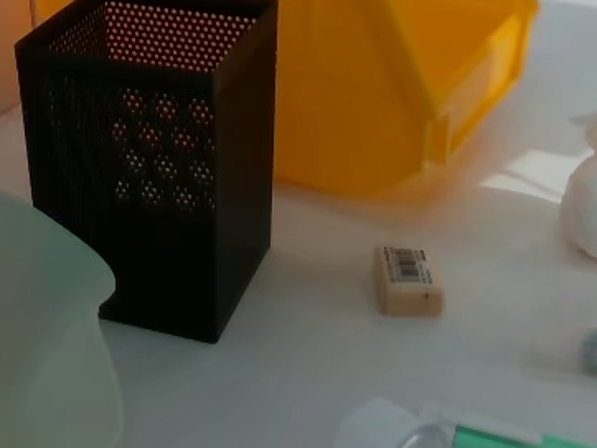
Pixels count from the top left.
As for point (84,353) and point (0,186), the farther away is point (0,186).
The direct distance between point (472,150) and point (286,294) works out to 15.6 centimeters.
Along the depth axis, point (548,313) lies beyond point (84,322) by 9.1 centimeters.
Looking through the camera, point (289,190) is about 47.0 centimeters away.
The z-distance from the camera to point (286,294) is 40.0 centimeters.
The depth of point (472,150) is 51.0 centimeters.
